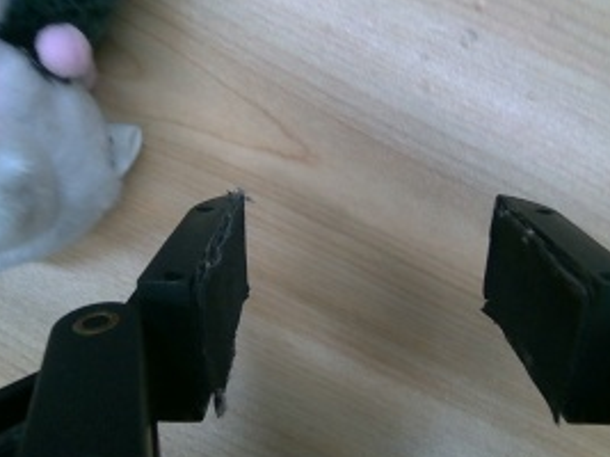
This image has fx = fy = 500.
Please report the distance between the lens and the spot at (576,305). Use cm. 7cm.
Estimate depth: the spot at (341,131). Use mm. 129mm.
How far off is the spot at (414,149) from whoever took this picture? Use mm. 128mm.
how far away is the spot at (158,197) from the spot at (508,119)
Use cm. 9cm.
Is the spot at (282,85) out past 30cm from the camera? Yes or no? No.
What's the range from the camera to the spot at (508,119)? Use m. 0.13m.
